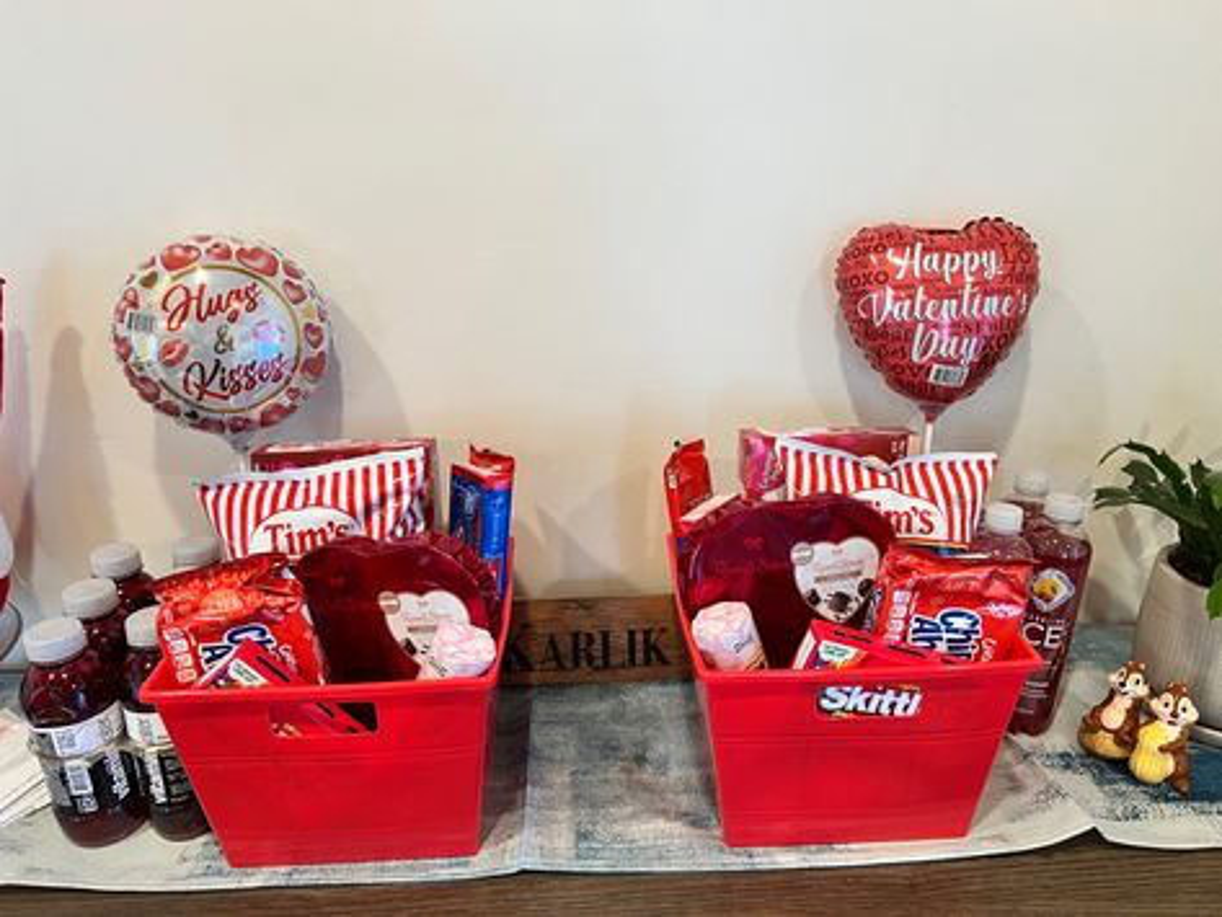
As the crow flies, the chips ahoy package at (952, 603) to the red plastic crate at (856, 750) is 13.8 cm.
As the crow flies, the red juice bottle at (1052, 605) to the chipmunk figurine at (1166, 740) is 14.5 cm.
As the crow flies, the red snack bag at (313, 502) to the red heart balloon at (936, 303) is 57.0 cm.
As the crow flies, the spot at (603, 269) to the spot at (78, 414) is 53.5 cm.
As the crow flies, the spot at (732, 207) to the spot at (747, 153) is 5.2 cm.
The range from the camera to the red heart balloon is 106.5 cm.
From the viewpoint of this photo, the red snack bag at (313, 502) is 103.2 cm away.
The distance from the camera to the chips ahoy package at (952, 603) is 94.9 cm.
